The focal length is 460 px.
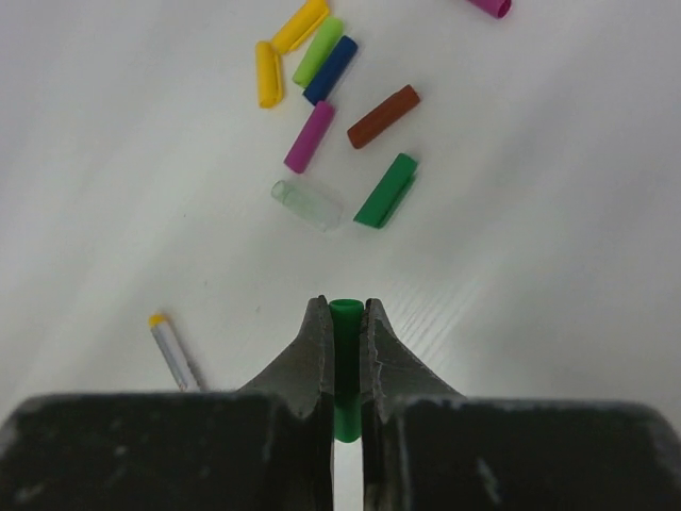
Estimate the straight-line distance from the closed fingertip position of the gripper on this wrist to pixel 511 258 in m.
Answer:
0.094

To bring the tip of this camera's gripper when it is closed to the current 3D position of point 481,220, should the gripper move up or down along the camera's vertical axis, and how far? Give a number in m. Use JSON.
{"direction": "up", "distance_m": 0.034}

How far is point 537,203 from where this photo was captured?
204 mm

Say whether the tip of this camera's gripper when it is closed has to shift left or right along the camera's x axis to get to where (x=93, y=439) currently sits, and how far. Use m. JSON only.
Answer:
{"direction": "left", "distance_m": 0.021}

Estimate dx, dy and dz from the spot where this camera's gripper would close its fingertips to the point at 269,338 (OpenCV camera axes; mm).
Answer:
(-42, 28, 107)

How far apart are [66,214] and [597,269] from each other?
360mm

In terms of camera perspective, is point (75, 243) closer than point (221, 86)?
No

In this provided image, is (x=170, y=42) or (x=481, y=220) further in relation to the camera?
(x=170, y=42)

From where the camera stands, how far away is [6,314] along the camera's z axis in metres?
0.369

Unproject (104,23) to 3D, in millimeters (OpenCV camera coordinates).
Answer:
(-189, -186, 373)

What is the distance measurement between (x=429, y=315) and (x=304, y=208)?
0.293 ft

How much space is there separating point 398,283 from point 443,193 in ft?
0.163

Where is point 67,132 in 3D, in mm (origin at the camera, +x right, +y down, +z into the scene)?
(-217, -98, 371)

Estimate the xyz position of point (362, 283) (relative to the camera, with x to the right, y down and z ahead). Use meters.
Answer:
(0.011, 0.015, 0.237)

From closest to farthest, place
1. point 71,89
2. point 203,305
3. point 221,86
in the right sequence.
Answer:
point 203,305
point 221,86
point 71,89

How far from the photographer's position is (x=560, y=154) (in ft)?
0.666

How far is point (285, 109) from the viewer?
0.908ft

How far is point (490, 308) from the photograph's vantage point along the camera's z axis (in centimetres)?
20.7

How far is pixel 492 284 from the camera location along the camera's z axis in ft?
0.681

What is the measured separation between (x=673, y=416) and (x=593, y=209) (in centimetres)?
8.7

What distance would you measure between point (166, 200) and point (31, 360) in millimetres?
166

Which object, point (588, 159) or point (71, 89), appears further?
point (71, 89)

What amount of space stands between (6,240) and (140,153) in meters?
0.157

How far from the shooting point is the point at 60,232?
0.356 meters

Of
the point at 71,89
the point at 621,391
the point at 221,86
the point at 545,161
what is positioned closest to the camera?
the point at 621,391

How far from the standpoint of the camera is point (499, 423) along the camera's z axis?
0.033m

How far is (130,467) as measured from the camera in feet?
0.104
